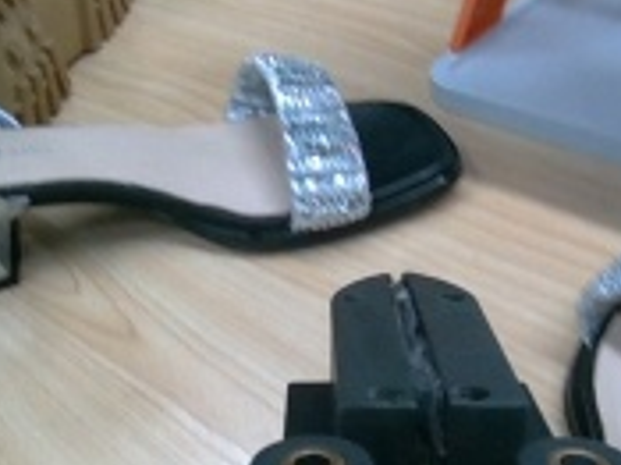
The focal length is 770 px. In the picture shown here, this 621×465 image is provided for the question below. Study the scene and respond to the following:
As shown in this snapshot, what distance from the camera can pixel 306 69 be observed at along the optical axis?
0.33 meters

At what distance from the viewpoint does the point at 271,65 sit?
1.074 ft

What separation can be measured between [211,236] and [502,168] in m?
0.13

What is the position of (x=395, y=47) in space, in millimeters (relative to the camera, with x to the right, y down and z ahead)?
(47, -100, 429)

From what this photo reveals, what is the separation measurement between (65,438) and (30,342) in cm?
5.2

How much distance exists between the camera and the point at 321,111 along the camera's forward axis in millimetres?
308

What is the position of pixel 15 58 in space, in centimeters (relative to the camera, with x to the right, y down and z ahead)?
(-14.2, -8.4, 38.5)

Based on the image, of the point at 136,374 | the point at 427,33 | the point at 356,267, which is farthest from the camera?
the point at 427,33

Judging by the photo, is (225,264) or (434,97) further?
(434,97)

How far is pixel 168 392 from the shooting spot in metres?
0.26

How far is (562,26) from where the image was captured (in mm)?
400

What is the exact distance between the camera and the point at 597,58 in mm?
373

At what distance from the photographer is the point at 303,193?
291 millimetres

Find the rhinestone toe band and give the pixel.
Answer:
[310, 136]

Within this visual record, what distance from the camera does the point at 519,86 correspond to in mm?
361

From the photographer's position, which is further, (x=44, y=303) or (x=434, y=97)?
(x=434, y=97)

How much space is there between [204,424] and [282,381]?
1.16 inches
